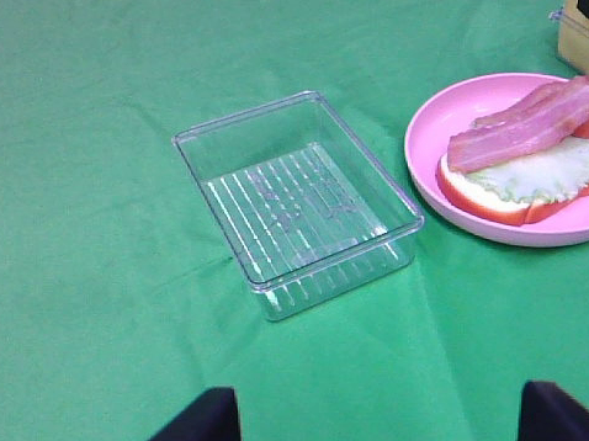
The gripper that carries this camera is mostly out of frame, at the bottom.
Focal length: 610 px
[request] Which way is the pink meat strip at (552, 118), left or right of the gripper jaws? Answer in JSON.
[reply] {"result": "right"}
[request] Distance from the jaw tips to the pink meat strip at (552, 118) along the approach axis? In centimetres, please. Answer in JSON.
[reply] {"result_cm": 40.8}
